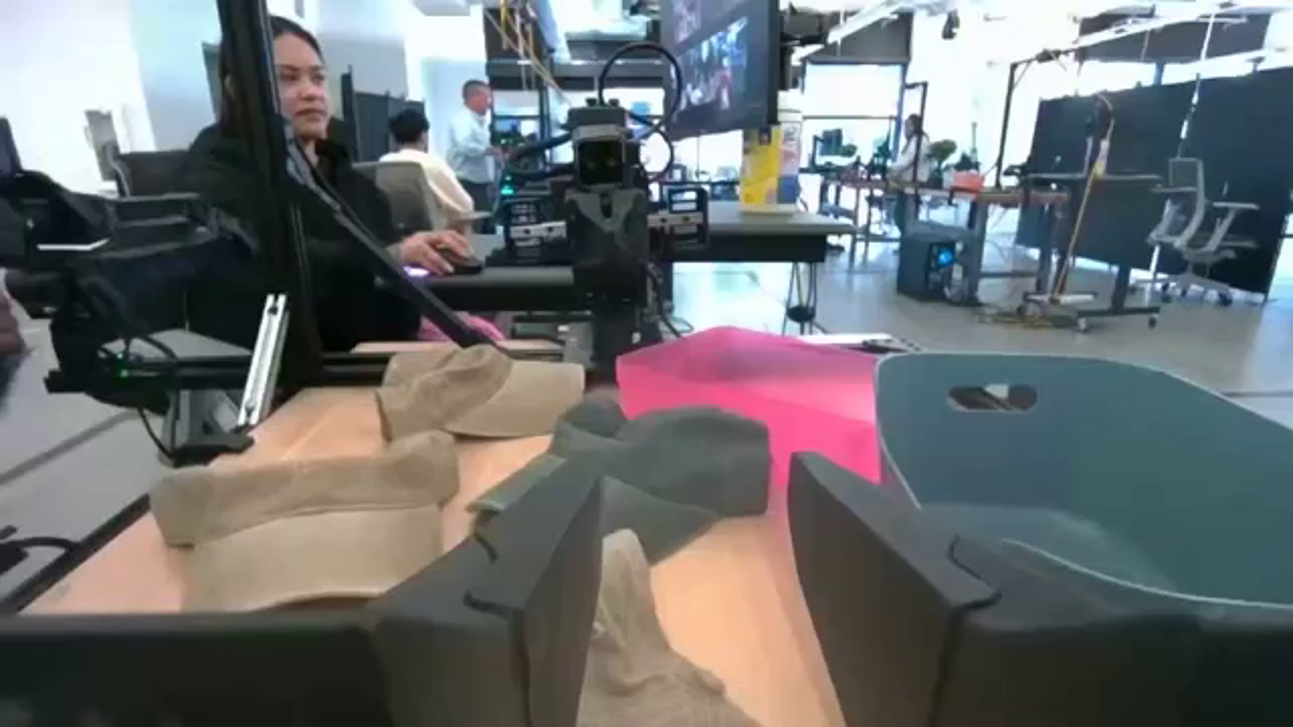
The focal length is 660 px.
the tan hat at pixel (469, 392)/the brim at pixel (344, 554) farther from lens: the tan hat
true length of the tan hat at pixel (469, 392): 18.8 centimeters
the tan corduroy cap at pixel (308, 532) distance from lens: 37.8 centimeters
